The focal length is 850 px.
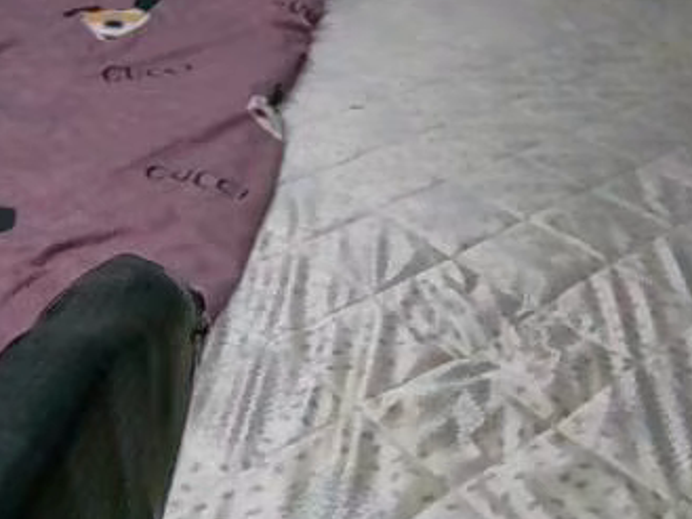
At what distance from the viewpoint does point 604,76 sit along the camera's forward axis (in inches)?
42.52

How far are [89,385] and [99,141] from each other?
828 millimetres

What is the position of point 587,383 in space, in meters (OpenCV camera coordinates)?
(0.177, 0.091, 0.616)

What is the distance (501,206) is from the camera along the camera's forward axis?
819mm

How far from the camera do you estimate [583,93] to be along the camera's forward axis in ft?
3.396

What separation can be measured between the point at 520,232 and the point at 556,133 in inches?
8.52

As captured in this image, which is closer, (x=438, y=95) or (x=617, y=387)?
(x=617, y=387)

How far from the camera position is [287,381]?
619mm

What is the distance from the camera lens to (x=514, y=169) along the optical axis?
87.8 cm

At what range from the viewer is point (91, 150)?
846 mm

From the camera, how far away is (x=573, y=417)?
588 mm

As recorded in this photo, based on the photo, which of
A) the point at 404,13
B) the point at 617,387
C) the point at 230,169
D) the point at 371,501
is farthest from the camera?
the point at 404,13

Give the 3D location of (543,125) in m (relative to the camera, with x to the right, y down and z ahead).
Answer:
(0.225, -0.153, 0.962)

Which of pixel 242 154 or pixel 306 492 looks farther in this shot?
pixel 242 154

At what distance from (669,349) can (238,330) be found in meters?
0.333

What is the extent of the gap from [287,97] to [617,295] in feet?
1.565

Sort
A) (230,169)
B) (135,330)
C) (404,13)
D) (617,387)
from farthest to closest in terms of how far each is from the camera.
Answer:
(404,13) > (230,169) > (617,387) > (135,330)

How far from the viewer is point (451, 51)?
3.741ft

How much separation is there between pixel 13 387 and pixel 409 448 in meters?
0.513

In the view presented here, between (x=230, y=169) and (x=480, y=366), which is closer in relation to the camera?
(x=480, y=366)

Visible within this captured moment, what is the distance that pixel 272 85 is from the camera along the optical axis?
3.196 ft

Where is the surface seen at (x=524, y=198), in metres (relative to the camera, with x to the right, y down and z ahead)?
(0.175, -0.060, 0.830)

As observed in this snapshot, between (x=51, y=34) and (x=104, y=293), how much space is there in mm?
1072
